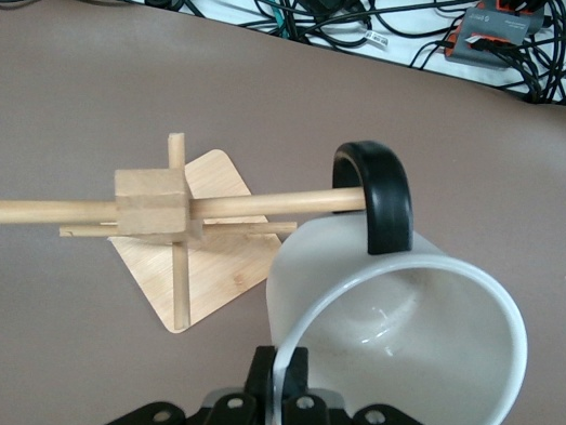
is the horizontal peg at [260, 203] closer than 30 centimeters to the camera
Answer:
Yes
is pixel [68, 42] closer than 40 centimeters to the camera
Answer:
No
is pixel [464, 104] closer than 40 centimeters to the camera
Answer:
No
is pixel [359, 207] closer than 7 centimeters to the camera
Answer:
No
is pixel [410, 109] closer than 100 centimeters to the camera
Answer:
Yes
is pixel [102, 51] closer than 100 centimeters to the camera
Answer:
Yes
